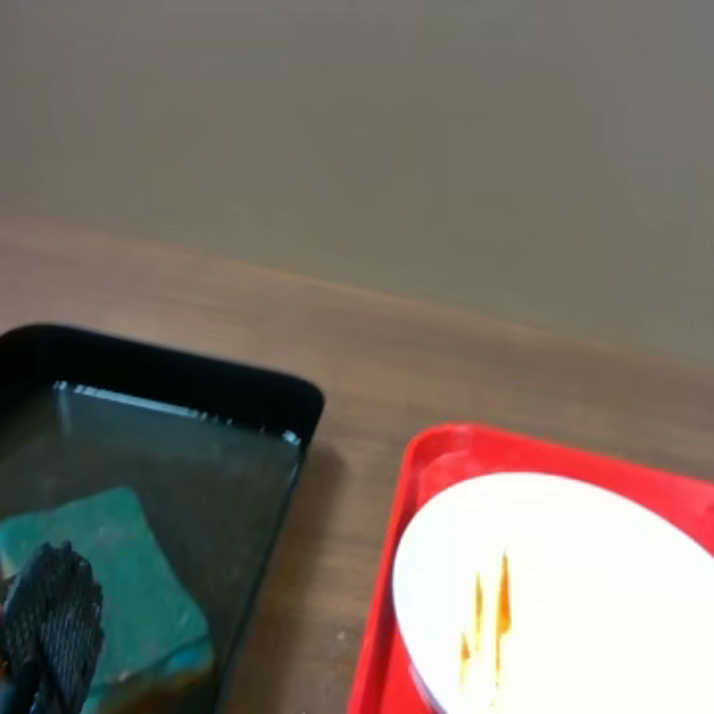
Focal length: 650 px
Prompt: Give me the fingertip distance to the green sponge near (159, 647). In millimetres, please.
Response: The fingertips are 175 millimetres from the green sponge near (159, 647).

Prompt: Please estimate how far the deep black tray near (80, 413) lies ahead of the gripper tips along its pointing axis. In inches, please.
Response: Roughly 9.8 inches.

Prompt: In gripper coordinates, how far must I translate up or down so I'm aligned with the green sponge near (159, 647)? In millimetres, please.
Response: The up/down offset of the green sponge near (159, 647) from the tool axis, in the gripper frame, is 121 millimetres down.

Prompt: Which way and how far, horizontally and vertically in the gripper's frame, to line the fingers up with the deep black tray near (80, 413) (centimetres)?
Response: Aligning the claw with the deep black tray near (80, 413) in gripper coordinates takes 19.6 centimetres to the left and 12.0 centimetres down.

